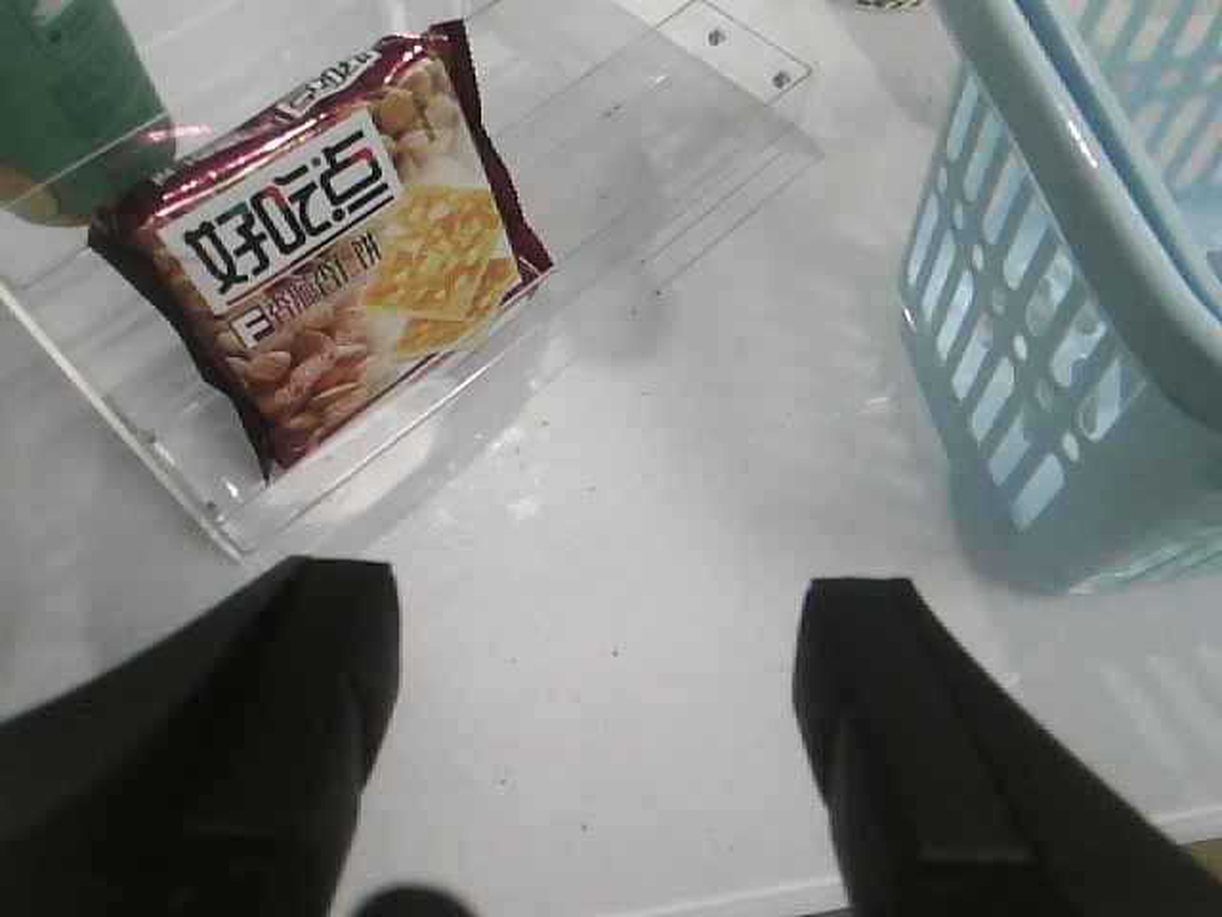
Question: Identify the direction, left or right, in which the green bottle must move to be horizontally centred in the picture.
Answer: right

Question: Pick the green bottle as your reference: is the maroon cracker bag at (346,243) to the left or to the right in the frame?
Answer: right

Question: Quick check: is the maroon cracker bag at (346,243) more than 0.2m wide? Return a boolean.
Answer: false

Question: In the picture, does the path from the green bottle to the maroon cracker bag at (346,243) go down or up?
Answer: down

